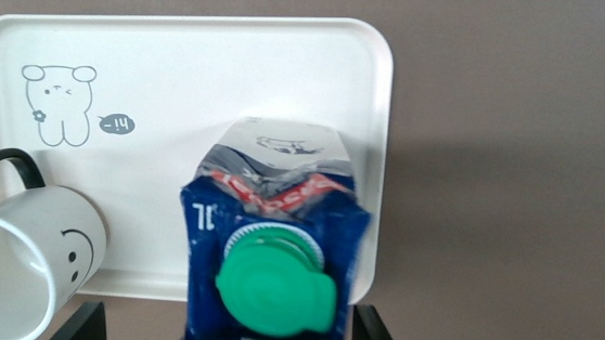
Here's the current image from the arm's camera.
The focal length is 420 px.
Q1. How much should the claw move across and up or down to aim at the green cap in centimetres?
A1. Right: 1.5 cm and up: 2.6 cm

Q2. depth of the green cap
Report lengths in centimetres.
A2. Approximately 12.6 cm

